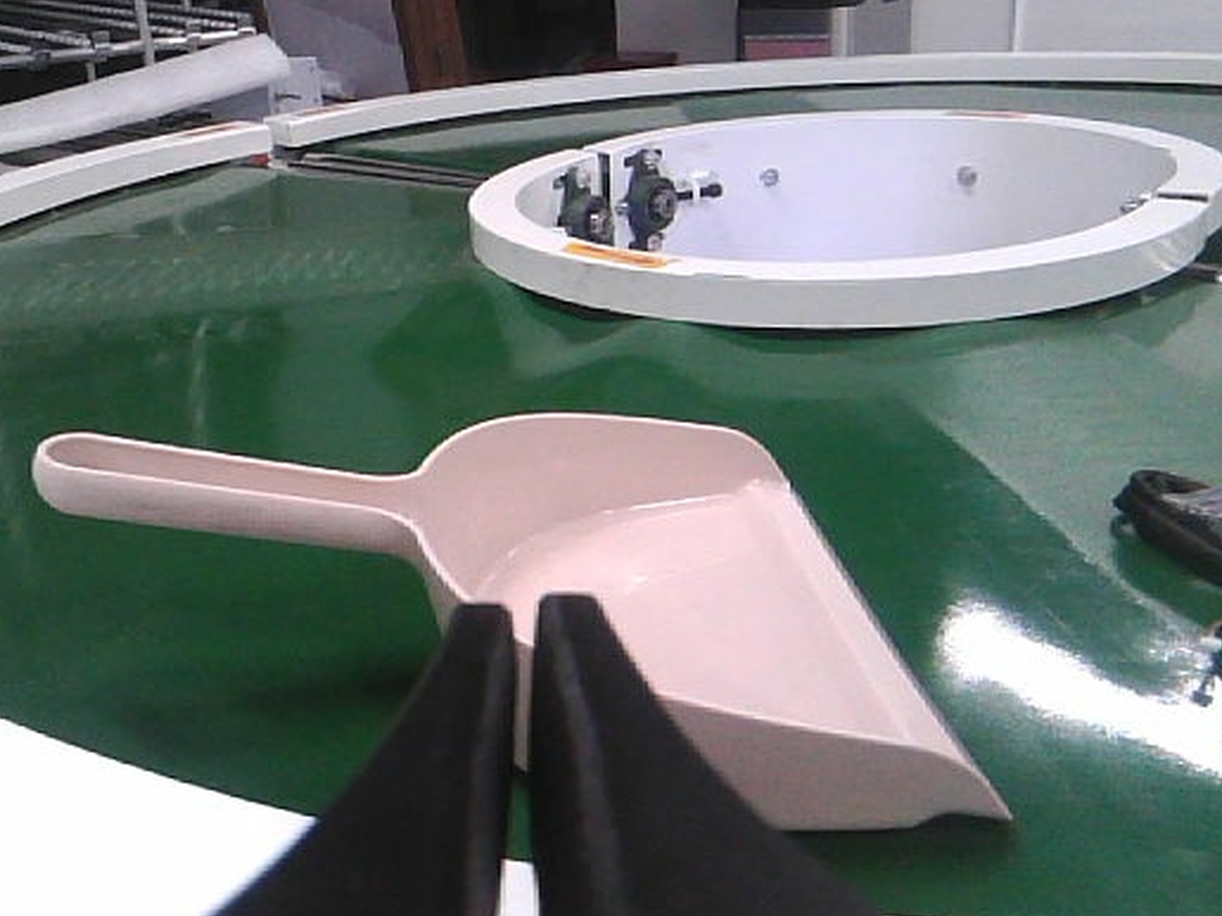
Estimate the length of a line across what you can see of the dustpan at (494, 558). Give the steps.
Physical span ~ 29.2 cm
Opposite edges: (49, 440), (904, 668)
Span in the image = sqrt((904 - 49)**2 + (668 - 440)**2) = 885 px
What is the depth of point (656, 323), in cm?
75.2
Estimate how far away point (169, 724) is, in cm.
40.0
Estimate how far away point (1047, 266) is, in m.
0.705
